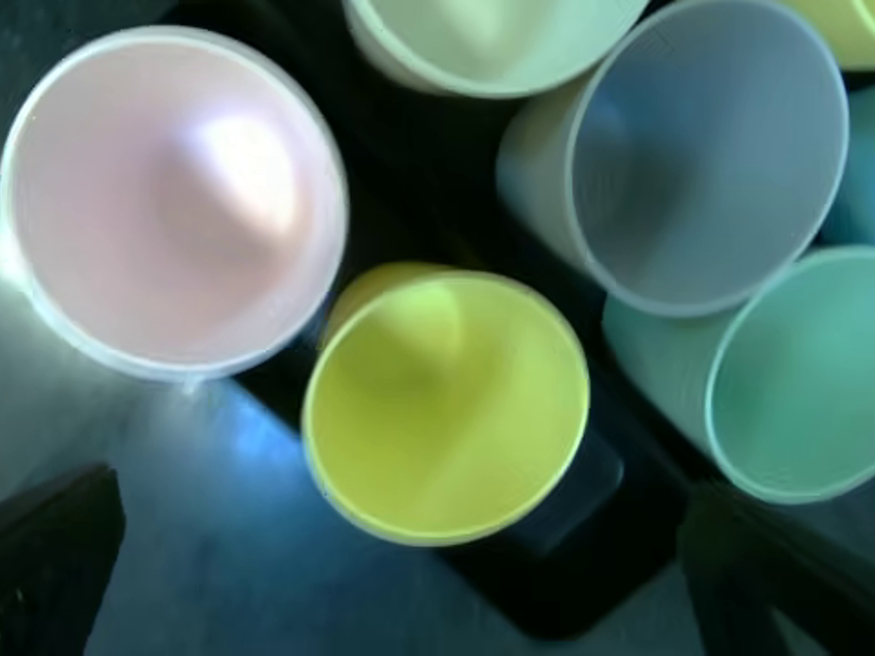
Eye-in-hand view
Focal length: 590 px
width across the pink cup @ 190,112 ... 7.2 centimetres
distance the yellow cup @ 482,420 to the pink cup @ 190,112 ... 12.8 centimetres
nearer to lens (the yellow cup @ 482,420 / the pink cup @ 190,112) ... the pink cup
